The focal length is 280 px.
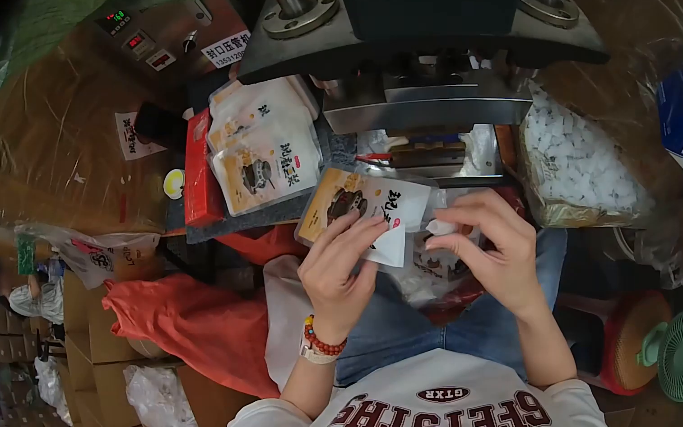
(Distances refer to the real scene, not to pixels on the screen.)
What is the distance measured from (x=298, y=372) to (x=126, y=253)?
1.534 ft

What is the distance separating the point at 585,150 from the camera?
282 mm

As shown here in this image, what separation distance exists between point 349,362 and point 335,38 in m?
0.506

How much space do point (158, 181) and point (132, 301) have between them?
0.256 metres

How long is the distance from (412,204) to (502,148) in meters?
0.228

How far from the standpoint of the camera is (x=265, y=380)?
29.44 inches

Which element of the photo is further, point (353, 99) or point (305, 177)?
point (305, 177)

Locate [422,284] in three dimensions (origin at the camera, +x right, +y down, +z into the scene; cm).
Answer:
(16.3, 14.3, 52.8)

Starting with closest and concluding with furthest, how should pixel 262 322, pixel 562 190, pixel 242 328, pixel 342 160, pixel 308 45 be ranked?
pixel 308 45 → pixel 562 190 → pixel 342 160 → pixel 242 328 → pixel 262 322

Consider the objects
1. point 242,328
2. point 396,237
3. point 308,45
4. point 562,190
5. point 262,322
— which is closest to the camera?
point 308,45

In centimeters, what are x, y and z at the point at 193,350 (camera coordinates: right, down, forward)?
(-33.2, 28.4, 48.7)

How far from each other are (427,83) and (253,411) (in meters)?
0.414

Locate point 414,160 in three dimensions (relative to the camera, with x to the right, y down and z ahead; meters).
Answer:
(0.100, -0.075, 0.374)

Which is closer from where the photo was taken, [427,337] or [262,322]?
[427,337]

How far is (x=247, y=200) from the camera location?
45.3cm

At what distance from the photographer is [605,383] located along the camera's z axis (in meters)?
0.394

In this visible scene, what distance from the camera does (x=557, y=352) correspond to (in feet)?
0.733

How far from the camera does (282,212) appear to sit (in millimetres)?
440

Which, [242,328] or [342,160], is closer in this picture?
[342,160]

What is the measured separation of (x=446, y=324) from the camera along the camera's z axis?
0.481 meters

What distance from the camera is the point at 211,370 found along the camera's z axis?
1.751 ft

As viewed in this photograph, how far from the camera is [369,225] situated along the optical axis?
10.65 inches

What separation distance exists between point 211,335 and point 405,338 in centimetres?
45.5
